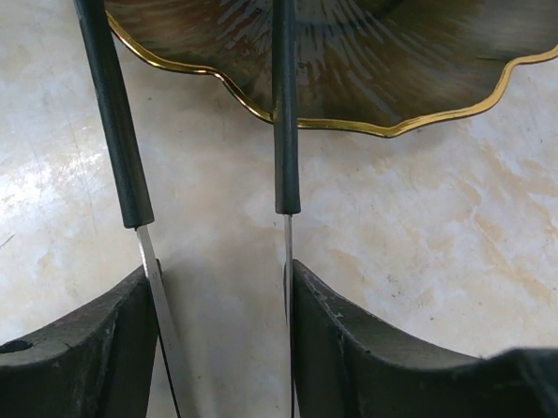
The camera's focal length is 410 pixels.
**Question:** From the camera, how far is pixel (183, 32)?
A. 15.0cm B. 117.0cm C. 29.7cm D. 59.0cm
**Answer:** A

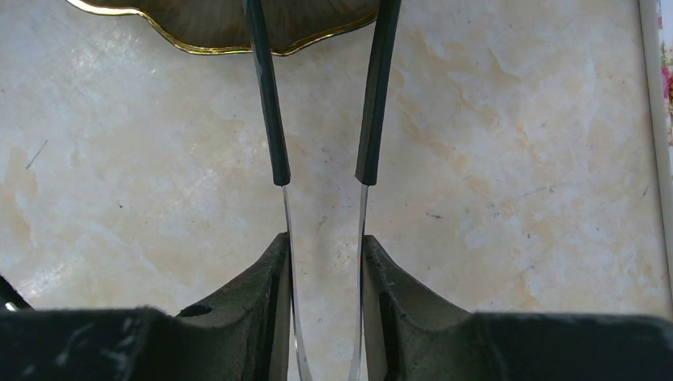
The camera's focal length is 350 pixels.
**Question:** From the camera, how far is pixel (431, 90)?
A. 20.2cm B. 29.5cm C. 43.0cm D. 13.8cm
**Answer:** A

